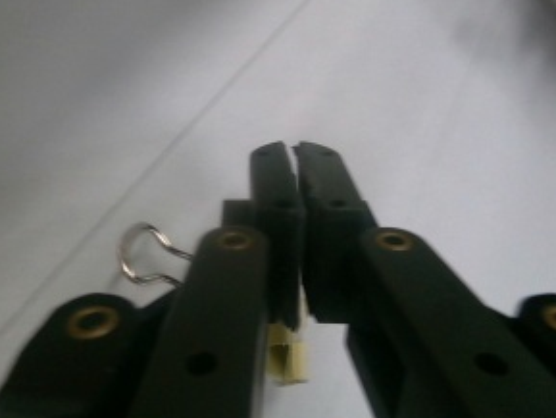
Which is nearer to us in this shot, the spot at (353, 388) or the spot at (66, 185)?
spot at (66, 185)
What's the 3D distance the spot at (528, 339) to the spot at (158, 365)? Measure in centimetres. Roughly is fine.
5
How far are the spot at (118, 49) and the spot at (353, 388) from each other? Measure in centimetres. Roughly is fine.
14
